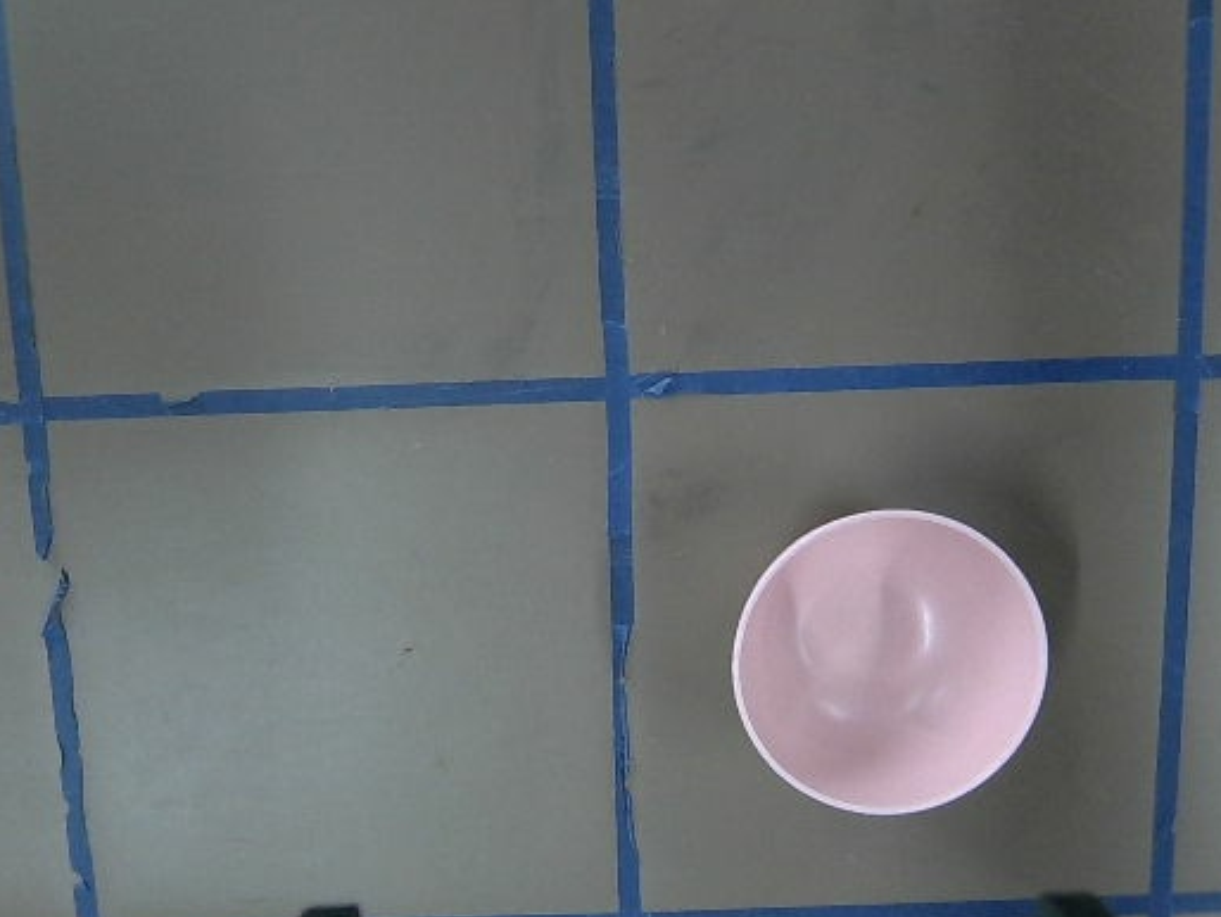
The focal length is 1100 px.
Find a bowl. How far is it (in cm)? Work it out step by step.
Position in the image: (894, 642)
Edges: (889, 509), (889, 813)
Apparent size = 813 - 509 = 304 px
True size ≈ 11.8 cm
Distance from the camera = focal length · true size / apparent size = 1100 · 11.8 / 304 = 42.7 cm
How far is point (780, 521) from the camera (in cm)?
46.5
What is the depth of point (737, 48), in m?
0.433
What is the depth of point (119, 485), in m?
0.461
